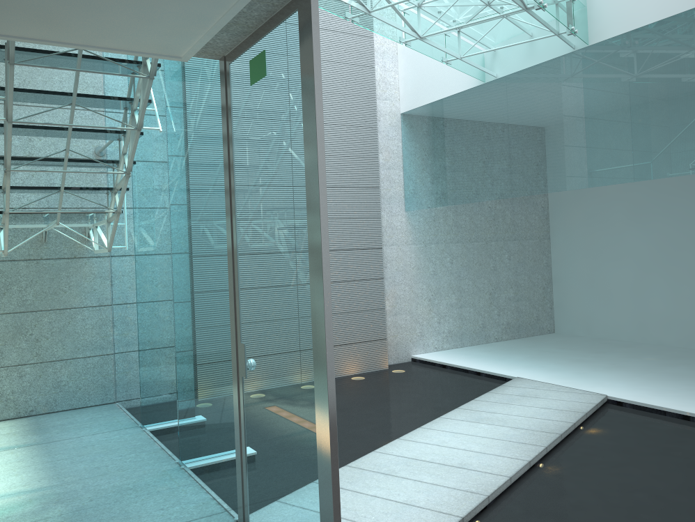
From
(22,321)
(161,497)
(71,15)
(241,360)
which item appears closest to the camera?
(71,15)

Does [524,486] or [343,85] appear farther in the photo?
[343,85]

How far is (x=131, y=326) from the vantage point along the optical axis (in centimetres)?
450

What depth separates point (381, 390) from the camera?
5.43 metres

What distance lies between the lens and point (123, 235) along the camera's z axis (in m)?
4.64

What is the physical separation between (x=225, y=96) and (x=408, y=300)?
14.5 ft

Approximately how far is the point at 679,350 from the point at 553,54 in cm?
344

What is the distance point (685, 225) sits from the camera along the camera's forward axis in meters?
6.40

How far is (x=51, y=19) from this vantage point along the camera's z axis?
6.79 feet

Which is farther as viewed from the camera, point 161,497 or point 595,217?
point 595,217

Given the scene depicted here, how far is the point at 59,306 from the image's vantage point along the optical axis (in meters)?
4.94

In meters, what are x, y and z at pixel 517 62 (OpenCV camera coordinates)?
(1.46, -1.71, 5.25)

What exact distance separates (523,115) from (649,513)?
340cm

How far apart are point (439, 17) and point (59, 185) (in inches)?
127

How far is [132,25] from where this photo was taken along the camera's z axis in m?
2.15

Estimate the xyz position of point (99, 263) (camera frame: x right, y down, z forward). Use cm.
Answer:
(-204, 2, 510)

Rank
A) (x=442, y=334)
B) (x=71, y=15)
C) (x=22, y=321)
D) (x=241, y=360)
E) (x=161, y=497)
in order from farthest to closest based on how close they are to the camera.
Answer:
(x=442, y=334), (x=22, y=321), (x=161, y=497), (x=241, y=360), (x=71, y=15)

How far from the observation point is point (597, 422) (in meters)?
4.20

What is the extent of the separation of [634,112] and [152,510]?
3.95 meters

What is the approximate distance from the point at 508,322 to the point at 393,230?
2.00m

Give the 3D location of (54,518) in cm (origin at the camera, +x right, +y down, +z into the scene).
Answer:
(-136, 119, 291)

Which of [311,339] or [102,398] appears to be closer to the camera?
[311,339]

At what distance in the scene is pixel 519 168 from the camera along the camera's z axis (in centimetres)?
530
